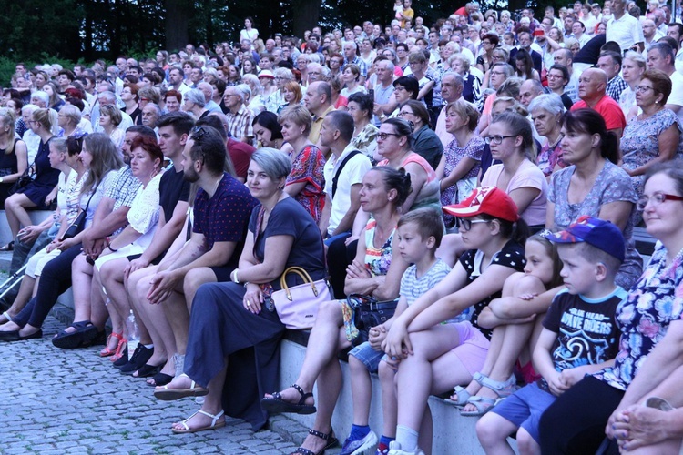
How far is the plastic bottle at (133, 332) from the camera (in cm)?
729.7
